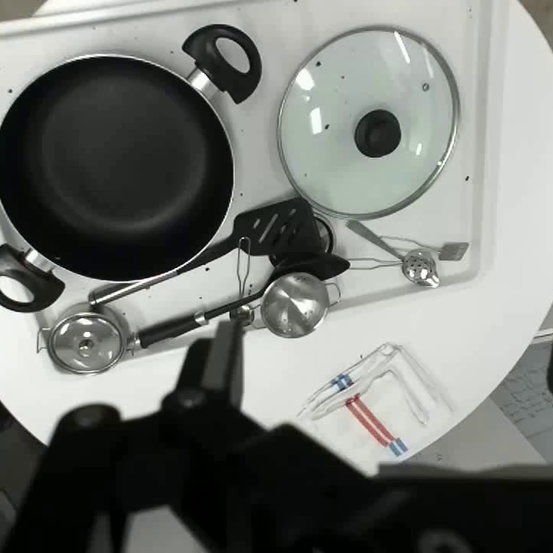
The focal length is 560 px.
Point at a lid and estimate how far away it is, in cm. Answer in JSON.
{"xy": [339, 164], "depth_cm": 76.2}
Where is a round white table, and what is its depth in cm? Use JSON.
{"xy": [538, 169], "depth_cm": 83.4}
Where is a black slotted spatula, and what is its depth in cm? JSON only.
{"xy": [276, 227], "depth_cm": 75.9}
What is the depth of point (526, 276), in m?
0.923
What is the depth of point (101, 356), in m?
0.760
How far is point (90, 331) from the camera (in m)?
0.744
